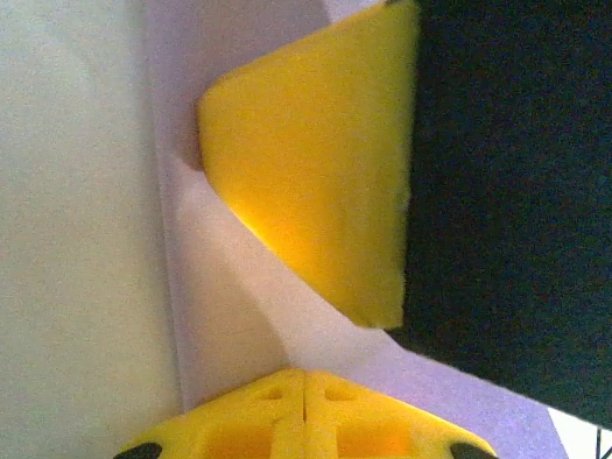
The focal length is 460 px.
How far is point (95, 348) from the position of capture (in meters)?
0.070

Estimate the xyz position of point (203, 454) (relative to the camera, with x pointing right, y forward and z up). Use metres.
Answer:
(-0.015, 0.067, -0.033)

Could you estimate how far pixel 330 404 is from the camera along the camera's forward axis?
76mm

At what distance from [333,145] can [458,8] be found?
0.61 inches

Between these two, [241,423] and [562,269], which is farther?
[241,423]

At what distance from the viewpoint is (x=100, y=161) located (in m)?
0.066

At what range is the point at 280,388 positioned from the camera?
0.082m

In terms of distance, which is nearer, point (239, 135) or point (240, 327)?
point (239, 135)

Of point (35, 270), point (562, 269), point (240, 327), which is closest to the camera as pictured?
point (562, 269)

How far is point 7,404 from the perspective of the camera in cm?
6.4

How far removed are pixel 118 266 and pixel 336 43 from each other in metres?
0.049

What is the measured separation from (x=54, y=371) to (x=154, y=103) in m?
0.043

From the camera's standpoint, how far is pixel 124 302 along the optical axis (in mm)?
72

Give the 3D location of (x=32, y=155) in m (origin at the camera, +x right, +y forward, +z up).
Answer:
(-0.037, 0.061, 0.010)

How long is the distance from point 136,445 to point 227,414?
1.4cm

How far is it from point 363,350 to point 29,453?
0.066 meters

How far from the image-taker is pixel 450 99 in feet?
0.125

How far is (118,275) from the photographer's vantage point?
70 millimetres

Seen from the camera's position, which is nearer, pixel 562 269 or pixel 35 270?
pixel 562 269

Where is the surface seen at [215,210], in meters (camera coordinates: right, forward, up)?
(-0.016, 0.078, 0.003)

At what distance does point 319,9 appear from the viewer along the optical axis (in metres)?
0.083

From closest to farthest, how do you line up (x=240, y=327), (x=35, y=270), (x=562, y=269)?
(x=562, y=269) < (x=35, y=270) < (x=240, y=327)
